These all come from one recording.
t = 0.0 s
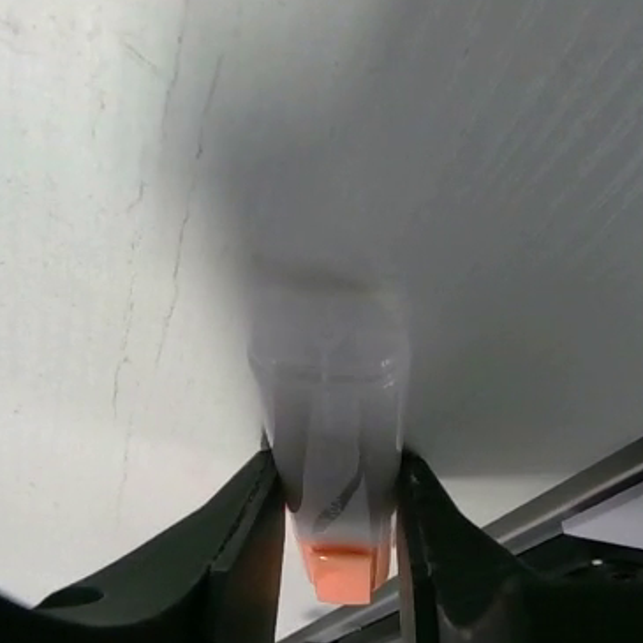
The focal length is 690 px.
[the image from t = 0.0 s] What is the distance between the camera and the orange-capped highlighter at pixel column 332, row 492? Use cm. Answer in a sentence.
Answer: The estimated depth of the orange-capped highlighter at pixel column 332, row 492 from the camera is 13.3 cm.
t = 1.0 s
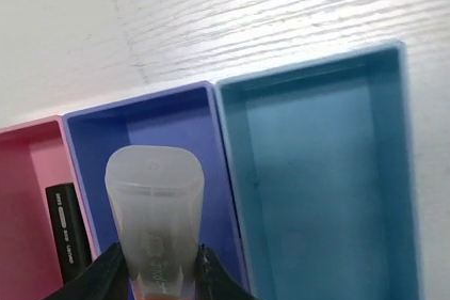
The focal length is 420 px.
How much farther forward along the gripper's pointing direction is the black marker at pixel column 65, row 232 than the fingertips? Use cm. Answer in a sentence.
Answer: In the gripper's forward direction, the gap from the tips to the black marker at pixel column 65, row 232 measures 8.3 cm.
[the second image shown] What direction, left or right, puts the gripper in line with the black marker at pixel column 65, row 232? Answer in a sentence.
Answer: Relative to the end effector, the black marker at pixel column 65, row 232 falls on the left.
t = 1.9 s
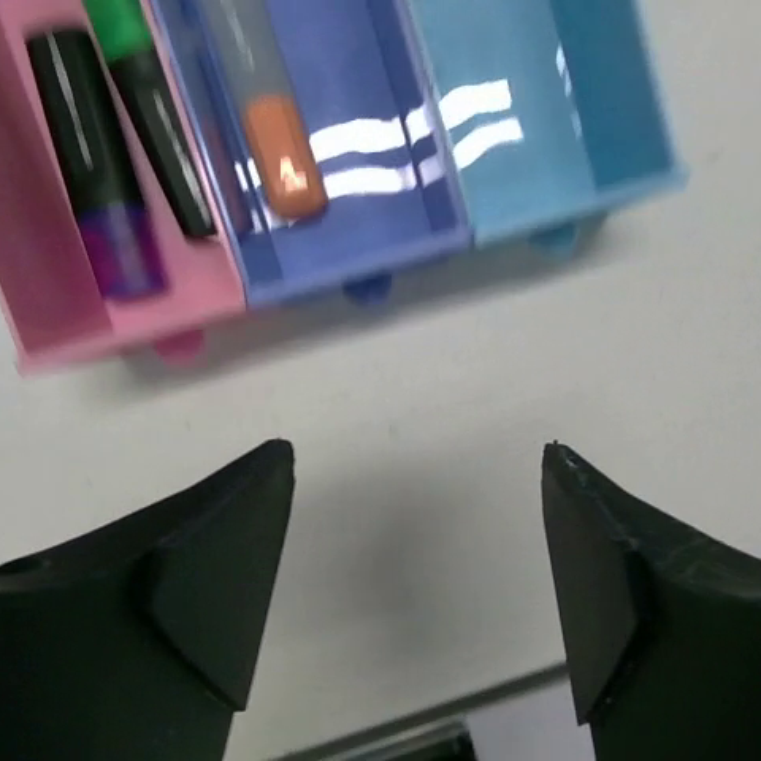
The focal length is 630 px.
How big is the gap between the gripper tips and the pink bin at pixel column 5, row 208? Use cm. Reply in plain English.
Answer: Straight-line range from the fingertips to the pink bin at pixel column 5, row 208: 17.0 cm.
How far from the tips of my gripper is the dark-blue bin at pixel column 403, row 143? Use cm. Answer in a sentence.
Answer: Measured from the fingertips, the dark-blue bin at pixel column 403, row 143 is 16.2 cm away.
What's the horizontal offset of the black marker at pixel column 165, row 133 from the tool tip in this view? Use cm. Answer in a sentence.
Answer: The left/right gap between the gripper fingers and the black marker at pixel column 165, row 133 measures 10.1 cm to the left.
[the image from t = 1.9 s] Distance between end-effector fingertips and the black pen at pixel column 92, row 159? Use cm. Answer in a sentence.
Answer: The separation between the fingertips and the black pen at pixel column 92, row 159 measures 18.6 cm.
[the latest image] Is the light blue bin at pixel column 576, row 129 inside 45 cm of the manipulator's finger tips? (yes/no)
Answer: Yes.
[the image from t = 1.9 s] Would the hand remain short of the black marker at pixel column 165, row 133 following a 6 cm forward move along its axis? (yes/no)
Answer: Yes.
